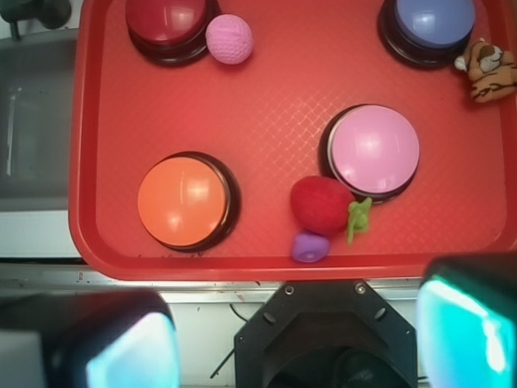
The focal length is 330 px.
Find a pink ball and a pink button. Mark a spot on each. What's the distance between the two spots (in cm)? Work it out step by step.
Pink ball: pixel (228, 39), depth ≈ 26.1 cm
Pink button: pixel (375, 151), depth ≈ 26.1 cm
Difference across the image ≈ 14.9 cm
Depth difference = 26.1 - 26.1 = 0.0 cm
Distance = sqrt(difference across the image^2 + depth difference^2) = sqrt(14.9^2 + 0.0^2) = 14.9 cm
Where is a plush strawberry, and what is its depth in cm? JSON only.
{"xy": [323, 204], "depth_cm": 25.3}
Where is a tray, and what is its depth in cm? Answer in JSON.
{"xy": [97, 97], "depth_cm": 29.0}
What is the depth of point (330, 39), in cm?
30.1
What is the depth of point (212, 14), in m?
0.282
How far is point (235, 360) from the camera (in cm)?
27.1
